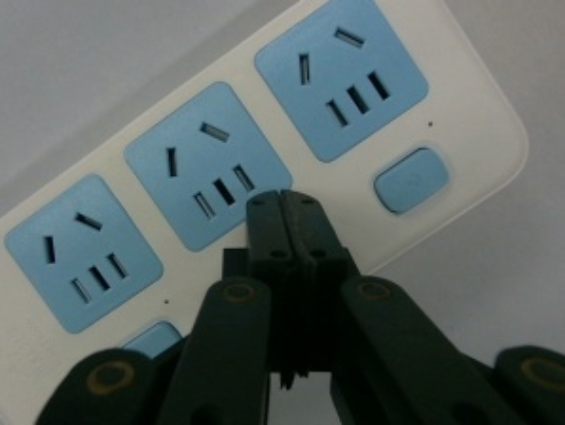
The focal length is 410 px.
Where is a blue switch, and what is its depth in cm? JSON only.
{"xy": [412, 181], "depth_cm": 10.7}
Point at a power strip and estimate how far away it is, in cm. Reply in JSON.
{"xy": [351, 110], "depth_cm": 10.7}
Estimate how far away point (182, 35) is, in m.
0.136
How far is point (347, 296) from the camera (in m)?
0.070
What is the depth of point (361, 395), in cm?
6.7
